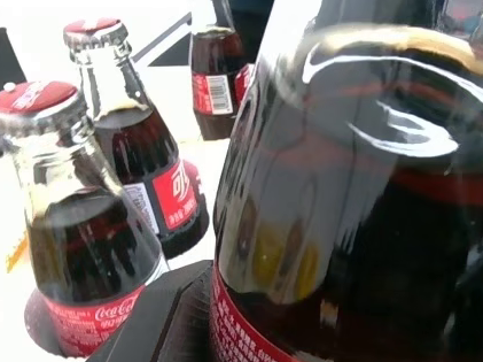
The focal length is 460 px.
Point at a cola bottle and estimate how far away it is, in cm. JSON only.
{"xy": [219, 67], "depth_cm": 36.6}
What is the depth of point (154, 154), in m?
0.237
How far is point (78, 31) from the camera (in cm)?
20.5
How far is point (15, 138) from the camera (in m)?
0.140
